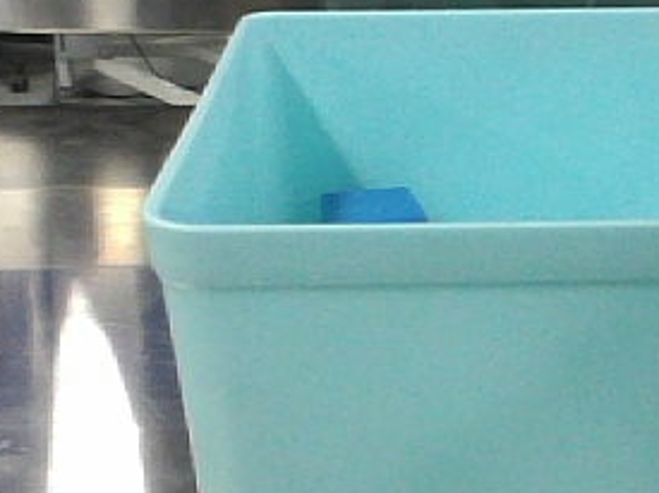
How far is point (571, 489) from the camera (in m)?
0.278
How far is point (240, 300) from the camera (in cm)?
25.4
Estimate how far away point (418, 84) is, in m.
0.472
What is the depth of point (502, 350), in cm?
26.2
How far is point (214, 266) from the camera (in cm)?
24.8
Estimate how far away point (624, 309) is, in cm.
25.8
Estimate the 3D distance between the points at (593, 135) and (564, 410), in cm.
23.1
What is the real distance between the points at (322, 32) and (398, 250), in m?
0.240
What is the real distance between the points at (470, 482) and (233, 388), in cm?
6.0
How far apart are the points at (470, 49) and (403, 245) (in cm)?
24.0
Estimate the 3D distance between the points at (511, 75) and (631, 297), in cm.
23.3
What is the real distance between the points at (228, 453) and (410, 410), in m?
0.043
